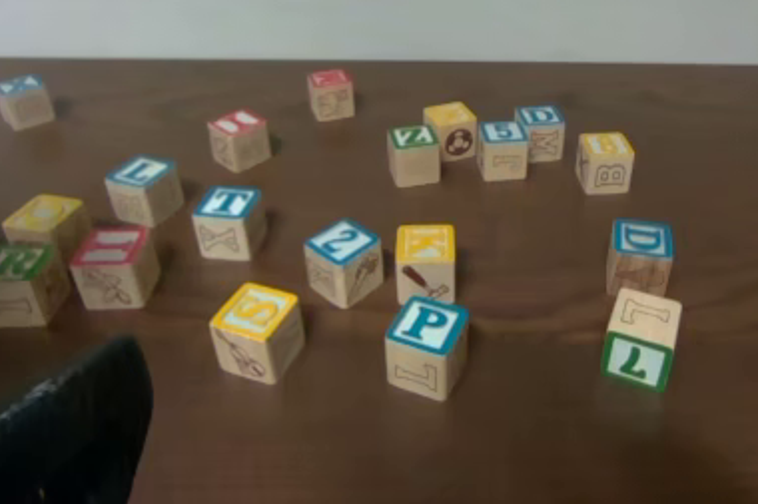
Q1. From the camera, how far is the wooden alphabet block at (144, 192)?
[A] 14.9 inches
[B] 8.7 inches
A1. [A] 14.9 inches

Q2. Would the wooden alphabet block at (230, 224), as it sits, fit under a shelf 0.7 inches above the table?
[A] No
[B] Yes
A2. [A] No

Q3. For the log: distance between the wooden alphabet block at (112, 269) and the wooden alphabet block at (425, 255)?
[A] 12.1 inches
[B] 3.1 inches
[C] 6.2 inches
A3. [C] 6.2 inches

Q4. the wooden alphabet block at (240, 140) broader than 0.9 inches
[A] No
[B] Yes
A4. [B] Yes

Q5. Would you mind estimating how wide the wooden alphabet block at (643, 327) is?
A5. 1.2 inches

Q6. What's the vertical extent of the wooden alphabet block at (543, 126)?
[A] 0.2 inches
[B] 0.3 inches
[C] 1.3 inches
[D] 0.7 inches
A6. [C] 1.3 inches

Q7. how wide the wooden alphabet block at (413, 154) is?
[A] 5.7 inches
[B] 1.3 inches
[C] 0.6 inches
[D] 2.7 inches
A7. [B] 1.3 inches

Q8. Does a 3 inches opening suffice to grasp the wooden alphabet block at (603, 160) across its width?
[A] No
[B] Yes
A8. [B] Yes

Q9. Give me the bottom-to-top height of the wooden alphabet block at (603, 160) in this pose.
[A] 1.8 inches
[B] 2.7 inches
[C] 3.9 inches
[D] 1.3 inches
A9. [D] 1.3 inches

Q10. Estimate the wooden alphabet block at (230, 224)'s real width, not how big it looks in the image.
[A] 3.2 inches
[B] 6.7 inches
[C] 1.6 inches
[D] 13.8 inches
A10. [C] 1.6 inches

